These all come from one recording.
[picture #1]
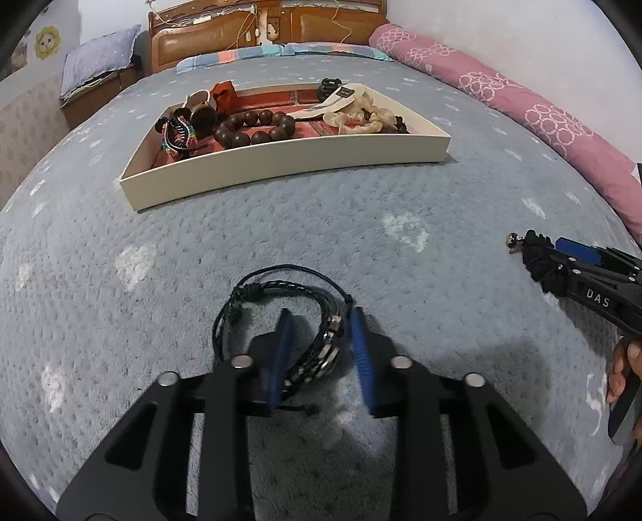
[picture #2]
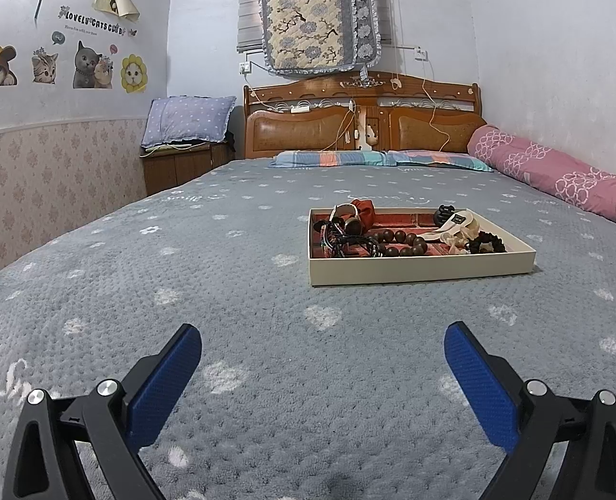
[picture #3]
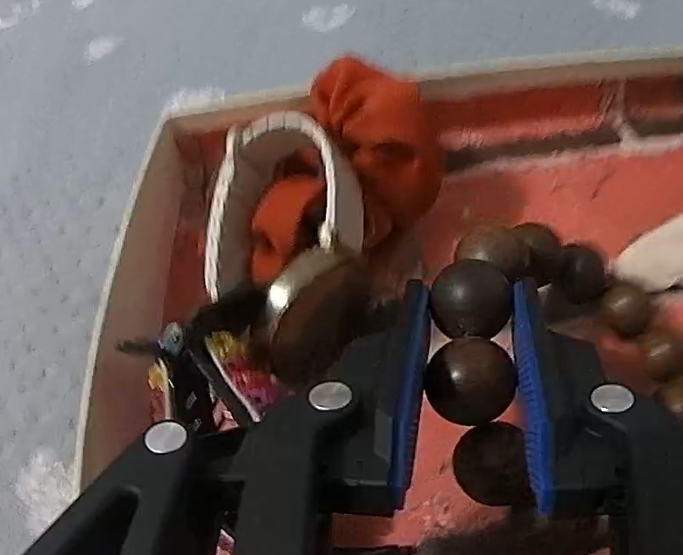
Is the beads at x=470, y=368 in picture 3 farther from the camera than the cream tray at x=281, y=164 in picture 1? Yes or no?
No
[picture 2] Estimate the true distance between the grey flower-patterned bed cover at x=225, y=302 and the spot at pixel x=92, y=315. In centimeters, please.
16.8cm
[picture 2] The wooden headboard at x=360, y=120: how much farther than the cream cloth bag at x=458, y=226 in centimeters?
142.8cm
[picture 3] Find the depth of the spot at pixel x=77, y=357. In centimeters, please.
19.3cm
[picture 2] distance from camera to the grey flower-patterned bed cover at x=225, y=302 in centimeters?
32.3cm
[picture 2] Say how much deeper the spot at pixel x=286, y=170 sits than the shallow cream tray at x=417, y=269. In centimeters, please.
112.9cm
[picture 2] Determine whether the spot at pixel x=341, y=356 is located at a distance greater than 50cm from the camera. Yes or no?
No
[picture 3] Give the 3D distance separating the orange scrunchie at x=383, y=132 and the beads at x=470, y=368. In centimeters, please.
9.0cm
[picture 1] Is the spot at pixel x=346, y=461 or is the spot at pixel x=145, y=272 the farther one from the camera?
The spot at pixel x=145, y=272
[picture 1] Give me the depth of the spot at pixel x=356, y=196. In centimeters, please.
19.4cm
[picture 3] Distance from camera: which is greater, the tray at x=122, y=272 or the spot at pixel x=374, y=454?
The tray at x=122, y=272
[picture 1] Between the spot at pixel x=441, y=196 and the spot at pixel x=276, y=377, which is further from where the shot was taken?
The spot at pixel x=441, y=196
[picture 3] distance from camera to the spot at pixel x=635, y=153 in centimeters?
20.9cm
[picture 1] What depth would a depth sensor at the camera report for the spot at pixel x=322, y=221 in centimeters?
17.4cm
